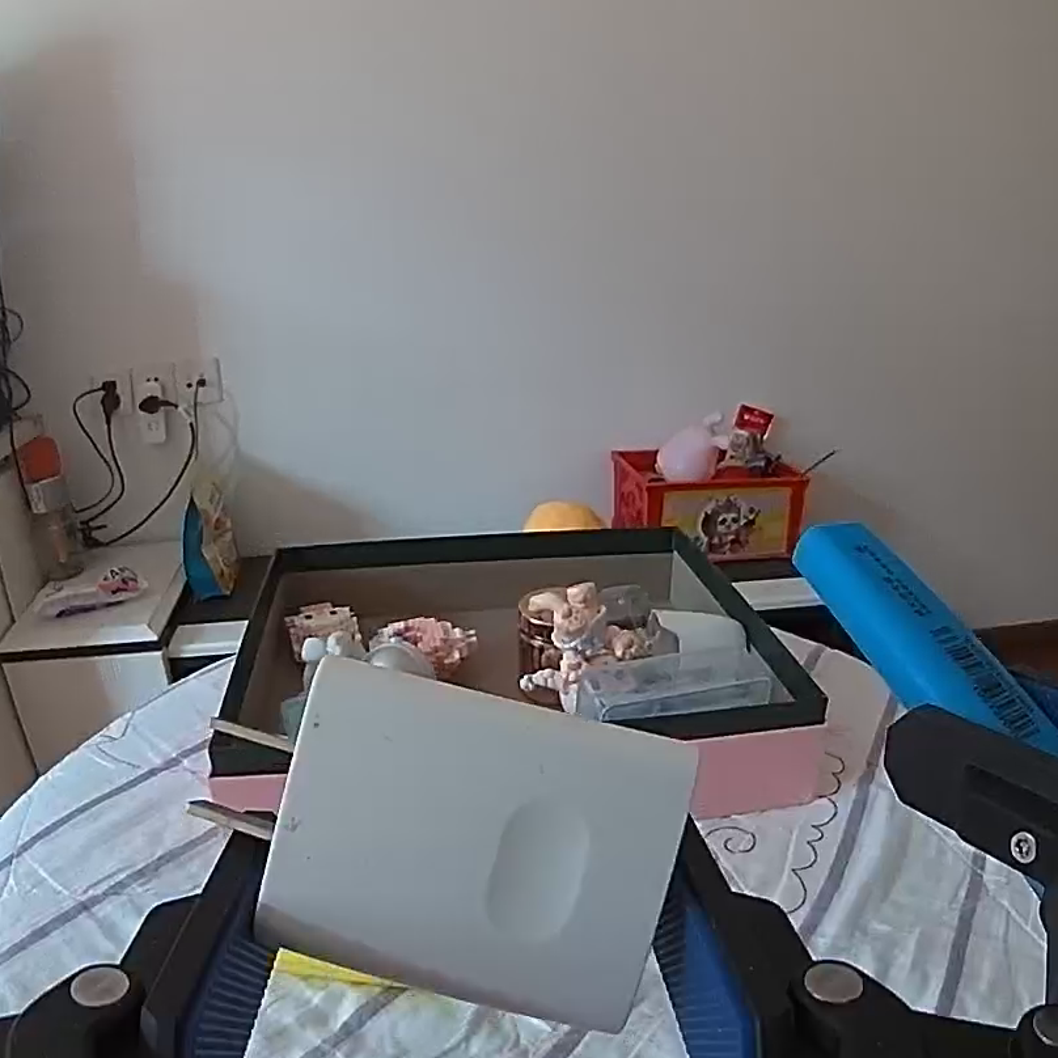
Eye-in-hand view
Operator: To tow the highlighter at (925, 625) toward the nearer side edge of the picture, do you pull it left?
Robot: no
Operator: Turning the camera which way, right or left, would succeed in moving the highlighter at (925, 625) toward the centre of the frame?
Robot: right
